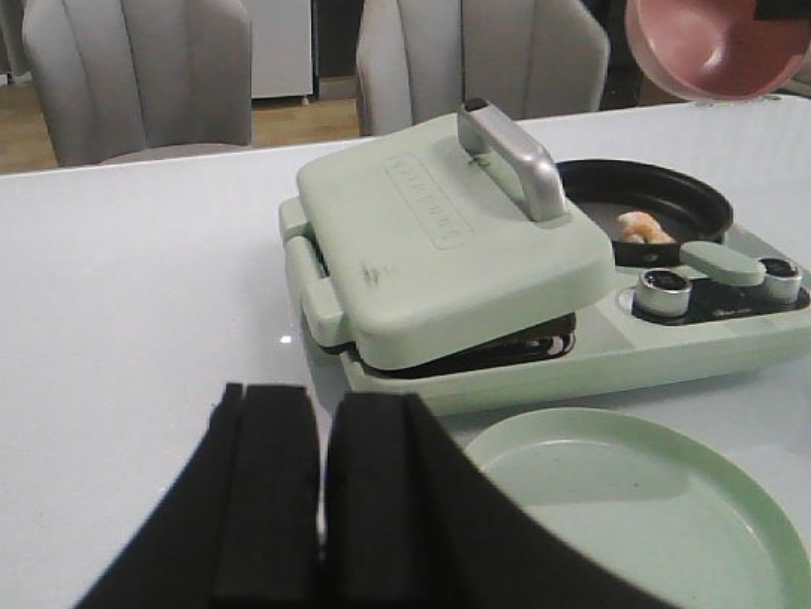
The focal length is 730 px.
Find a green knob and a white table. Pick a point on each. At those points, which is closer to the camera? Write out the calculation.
Green knob: pixel (709, 259), depth ≈ 48.1 cm
White table: pixel (50, 329), depth ≈ 59.6 cm
Compare the depths: 48.1 < 59.6
Closer to the camera: green knob
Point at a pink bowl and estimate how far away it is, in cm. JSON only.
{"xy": [721, 17], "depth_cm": 56.7}
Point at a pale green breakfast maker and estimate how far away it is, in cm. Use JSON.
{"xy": [527, 292], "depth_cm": 42.5}
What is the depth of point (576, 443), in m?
0.461
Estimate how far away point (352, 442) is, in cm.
9.6
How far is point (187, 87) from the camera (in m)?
1.716
